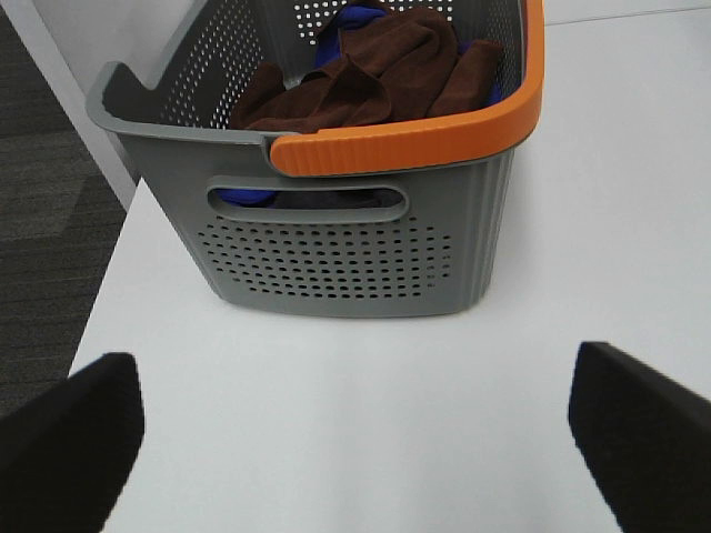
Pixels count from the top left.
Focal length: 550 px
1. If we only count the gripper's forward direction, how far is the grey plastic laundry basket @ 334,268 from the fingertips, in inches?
Approx. 9.5 inches.
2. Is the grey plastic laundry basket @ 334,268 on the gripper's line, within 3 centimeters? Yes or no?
No.
